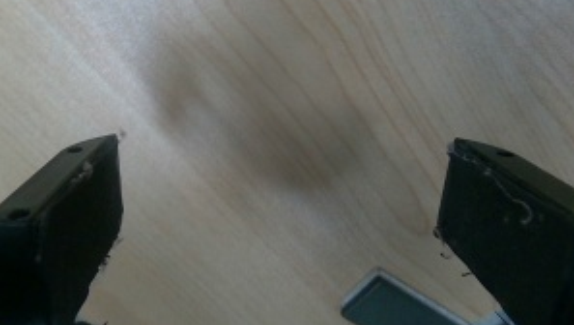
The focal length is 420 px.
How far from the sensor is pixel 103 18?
0.109m

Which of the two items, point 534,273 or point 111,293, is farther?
point 111,293

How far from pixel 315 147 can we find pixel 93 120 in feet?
0.223

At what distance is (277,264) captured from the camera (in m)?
0.146

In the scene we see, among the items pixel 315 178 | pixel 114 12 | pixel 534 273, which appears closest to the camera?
pixel 534 273

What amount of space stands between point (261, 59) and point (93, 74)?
0.049m

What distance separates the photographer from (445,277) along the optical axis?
150 millimetres

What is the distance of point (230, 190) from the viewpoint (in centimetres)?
13.4

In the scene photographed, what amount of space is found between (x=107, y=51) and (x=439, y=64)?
9.3 cm

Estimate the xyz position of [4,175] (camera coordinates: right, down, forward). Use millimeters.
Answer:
(-93, 4, 129)

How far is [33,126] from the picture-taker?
12.2 cm

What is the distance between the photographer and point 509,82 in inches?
4.81

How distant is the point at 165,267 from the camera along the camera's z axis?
14.6 centimetres

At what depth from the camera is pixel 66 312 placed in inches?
2.72

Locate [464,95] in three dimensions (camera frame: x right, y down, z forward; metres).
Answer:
(0.049, -0.019, 0.123)

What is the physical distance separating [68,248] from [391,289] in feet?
0.355

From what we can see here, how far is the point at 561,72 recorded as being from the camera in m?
0.122

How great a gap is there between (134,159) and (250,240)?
4.7 centimetres

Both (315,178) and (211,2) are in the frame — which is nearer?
(211,2)

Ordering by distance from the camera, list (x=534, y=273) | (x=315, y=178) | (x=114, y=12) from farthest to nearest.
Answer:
(x=315, y=178)
(x=114, y=12)
(x=534, y=273)

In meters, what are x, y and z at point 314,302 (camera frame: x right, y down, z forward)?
(0.009, 0.049, 0.153)

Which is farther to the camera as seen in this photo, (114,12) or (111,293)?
(111,293)

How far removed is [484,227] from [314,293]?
0.255 ft
